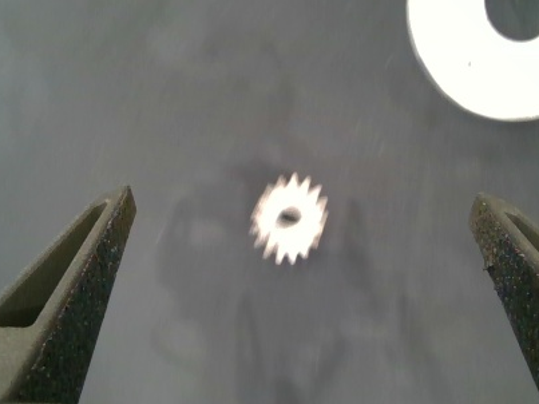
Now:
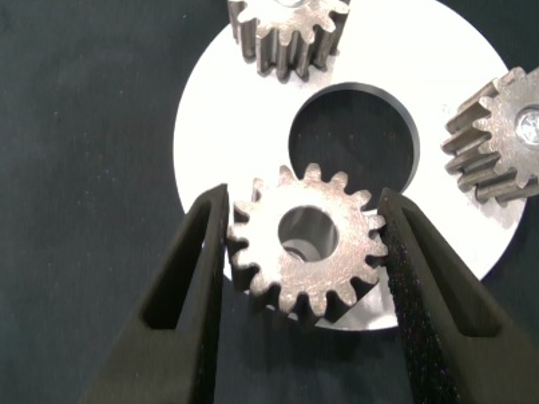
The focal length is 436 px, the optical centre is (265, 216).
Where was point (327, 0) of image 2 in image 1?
out of view
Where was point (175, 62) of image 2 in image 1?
out of view
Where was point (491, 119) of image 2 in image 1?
out of view
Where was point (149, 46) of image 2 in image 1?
out of view
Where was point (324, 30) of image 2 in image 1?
out of view
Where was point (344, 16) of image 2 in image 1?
out of view
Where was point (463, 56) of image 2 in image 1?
out of view
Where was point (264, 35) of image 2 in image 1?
out of view
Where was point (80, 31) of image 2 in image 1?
out of view
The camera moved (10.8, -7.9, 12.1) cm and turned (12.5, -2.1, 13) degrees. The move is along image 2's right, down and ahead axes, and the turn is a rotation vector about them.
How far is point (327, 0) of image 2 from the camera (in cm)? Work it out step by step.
In image 1: out of view, so can't triangulate
Depth by eye: about 14.7 cm
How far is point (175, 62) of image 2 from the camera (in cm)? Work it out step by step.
In image 1: out of view, so can't triangulate
Depth by eye: about 17.8 cm
